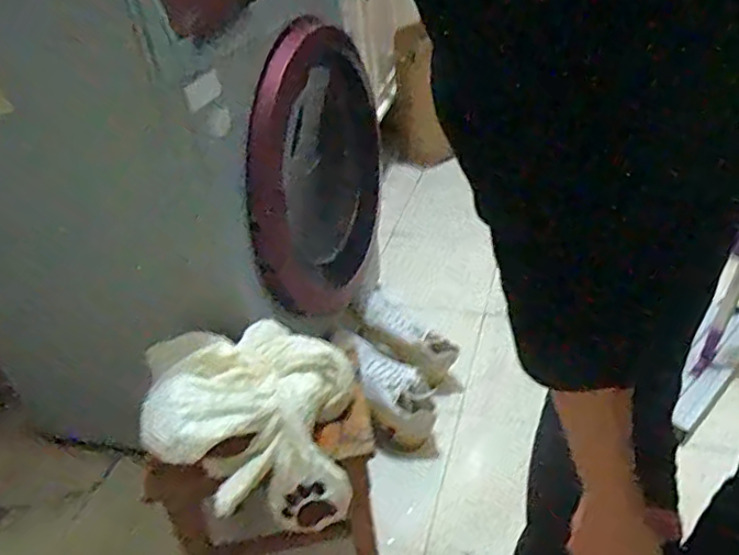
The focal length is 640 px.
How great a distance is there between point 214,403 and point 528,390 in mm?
734

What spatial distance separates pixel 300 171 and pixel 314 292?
0.227m

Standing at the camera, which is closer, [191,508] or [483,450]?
[191,508]

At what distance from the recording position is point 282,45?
0.944 meters

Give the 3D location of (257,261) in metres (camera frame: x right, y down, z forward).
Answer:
(-0.175, -0.026, 1.022)

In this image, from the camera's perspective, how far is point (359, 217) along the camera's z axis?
1.250 meters

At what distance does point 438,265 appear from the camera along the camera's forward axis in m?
1.410

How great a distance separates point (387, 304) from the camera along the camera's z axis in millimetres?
1337

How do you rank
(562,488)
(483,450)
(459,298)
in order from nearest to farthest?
1. (562,488)
2. (483,450)
3. (459,298)

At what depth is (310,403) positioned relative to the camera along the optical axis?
80.8 cm

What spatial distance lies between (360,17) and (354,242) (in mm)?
827

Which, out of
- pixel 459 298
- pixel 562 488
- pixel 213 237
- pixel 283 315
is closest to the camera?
pixel 562 488

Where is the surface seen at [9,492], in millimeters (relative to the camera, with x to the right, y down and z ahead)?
(-676, 405, 1238)

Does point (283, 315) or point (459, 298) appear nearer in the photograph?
point (283, 315)

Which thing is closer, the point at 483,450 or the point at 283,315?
the point at 283,315

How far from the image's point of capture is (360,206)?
1255 millimetres

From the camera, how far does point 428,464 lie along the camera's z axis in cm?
114.7

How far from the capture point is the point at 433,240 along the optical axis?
57.08 inches

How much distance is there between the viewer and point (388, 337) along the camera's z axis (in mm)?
1285

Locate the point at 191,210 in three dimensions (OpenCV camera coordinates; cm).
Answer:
(-25.5, -9.6, 94.1)

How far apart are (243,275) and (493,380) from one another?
1.855 ft

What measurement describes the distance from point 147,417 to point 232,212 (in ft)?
1.133

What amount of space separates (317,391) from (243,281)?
0.918ft
